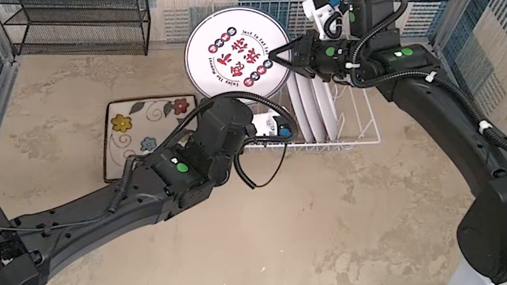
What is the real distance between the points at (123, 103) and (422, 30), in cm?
84.4
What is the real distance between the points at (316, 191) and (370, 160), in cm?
14.9
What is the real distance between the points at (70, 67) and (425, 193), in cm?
91.1
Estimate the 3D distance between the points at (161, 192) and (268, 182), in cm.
22.2
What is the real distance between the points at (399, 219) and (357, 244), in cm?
10.9
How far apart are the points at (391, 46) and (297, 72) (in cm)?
16.6
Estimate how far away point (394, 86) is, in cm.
61.5
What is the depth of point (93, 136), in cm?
104.7
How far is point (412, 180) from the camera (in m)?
0.97
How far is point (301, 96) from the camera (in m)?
0.90
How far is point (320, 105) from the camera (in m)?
0.90
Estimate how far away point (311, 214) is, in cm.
93.0
